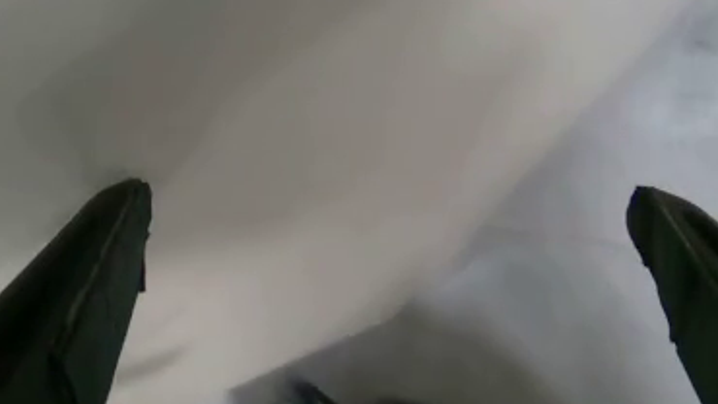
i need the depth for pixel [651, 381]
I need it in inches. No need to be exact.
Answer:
26
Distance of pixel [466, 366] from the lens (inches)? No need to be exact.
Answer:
28
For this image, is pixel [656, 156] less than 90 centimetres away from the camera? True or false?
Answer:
true
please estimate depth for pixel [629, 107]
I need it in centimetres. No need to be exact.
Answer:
67
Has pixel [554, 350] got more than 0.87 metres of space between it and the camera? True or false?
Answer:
false
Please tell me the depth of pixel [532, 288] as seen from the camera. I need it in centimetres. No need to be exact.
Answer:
69
